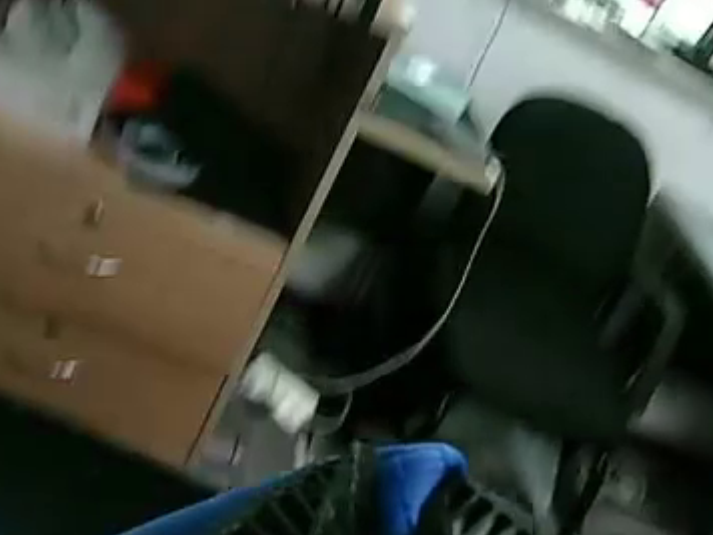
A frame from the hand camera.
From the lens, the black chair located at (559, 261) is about 6.7 feet away.
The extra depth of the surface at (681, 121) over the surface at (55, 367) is 1.6 feet.
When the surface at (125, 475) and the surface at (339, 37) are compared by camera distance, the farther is the surface at (339, 37).
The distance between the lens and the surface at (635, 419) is 5.6 feet.
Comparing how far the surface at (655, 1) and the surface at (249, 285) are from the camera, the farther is the surface at (655, 1).
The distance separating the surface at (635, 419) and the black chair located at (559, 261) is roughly 1.5 feet.
